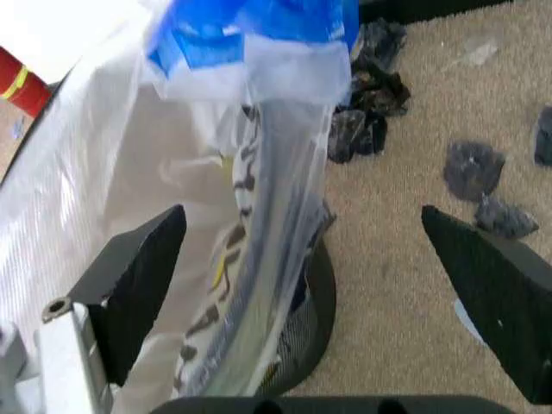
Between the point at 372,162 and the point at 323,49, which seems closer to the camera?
the point at 323,49

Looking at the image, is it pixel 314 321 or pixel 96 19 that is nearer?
pixel 314 321

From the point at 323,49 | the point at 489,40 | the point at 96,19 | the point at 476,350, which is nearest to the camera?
the point at 323,49

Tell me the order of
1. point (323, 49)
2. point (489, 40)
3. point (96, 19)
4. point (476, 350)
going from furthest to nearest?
1. point (96, 19)
2. point (489, 40)
3. point (476, 350)
4. point (323, 49)

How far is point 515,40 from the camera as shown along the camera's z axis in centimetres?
36.1

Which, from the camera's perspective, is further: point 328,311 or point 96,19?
point 96,19

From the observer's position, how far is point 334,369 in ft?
1.110

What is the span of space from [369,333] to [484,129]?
0.791ft

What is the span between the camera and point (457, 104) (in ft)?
1.212

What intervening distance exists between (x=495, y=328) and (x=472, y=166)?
1.044ft

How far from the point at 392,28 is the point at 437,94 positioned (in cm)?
10.5

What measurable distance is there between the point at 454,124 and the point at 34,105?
0.975 m

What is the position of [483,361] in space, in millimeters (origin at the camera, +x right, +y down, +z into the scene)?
(217, 118, 284)

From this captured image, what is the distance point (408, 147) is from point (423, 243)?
0.337ft

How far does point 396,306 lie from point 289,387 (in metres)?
0.148

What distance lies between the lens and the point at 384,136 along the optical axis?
0.394 m

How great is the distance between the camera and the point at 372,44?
42.9 cm

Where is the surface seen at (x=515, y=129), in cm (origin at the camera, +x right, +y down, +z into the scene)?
(29.5, -7.2, 33.5)

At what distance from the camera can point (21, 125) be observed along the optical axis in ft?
2.741

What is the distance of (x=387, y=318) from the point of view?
33.1cm

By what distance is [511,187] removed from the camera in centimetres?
32.0

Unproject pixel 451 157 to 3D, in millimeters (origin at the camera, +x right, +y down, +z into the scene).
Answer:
(229, -50, 354)

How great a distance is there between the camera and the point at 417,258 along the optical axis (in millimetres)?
337
